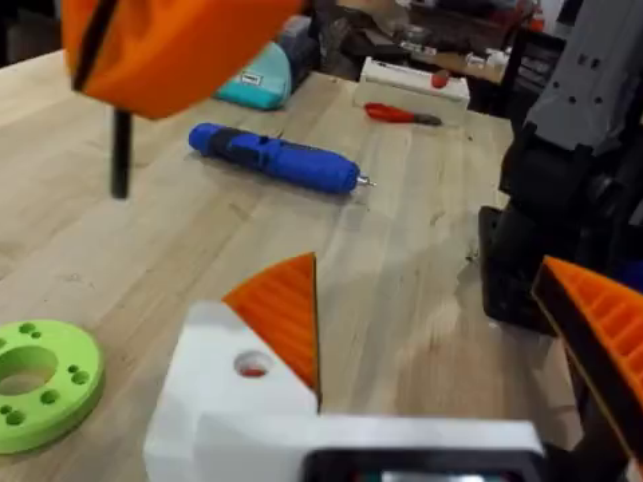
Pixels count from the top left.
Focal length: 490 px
need width of the blue screwdriver
=> 4.7cm
What is the longest measurement of the blue screwdriver?
=> 22.3cm
Checking: how far is the blue screwdriver from my camera right now?
=> 55.8cm
